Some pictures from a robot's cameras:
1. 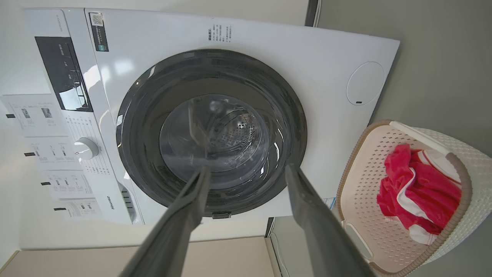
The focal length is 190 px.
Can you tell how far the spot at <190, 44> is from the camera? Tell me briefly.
Roughly 407 mm from the viewpoint.
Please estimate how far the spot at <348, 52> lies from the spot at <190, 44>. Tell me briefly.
Estimated: 386 mm.
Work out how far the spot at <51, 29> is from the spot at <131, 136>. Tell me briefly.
The distance is about 279 mm.
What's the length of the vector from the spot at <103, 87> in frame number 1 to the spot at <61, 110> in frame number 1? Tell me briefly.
About 145 mm, straight-line.
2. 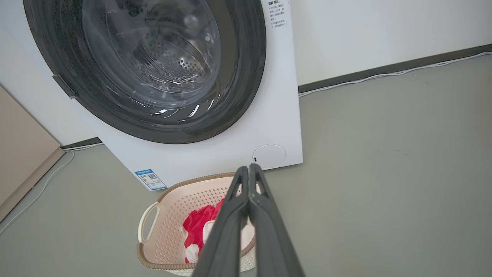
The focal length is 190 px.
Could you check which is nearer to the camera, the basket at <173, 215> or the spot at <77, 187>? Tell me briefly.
The nearer one is the basket at <173, 215>.
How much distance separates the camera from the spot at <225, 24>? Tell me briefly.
It's 415 mm away.
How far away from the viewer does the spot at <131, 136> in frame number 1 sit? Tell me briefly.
The camera is 484 mm from the spot at <131, 136> in frame number 1.
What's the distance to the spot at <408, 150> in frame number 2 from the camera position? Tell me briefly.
It's about 637 mm away.
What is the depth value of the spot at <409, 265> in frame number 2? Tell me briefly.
406 mm.
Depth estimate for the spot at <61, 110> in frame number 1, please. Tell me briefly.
478 mm from the camera.
